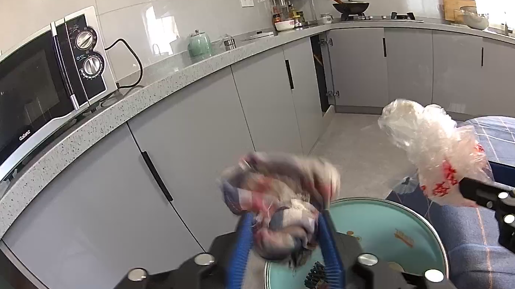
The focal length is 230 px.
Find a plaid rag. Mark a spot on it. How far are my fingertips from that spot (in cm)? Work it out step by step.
Where the fingertips would meet: at (282, 220), depth ≈ 13.1 cm
Plaid rag: at (285, 191), depth ≈ 12.8 cm
Forward = object depth − fingertip depth = 12.8 − 13.1 = -0.3 cm
Right of the fingertips ≈ 0.2 cm
Down from the fingertips ≈ -1.8 cm
Total distance = √(forward² + right² + down²) = √((-0.3)² + 0.2² + (-1.8)²) = 1.8 cm
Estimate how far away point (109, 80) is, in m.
0.43
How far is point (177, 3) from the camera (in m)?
0.97
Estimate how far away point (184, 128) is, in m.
0.55
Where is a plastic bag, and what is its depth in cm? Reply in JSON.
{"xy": [446, 152], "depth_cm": 14.3}
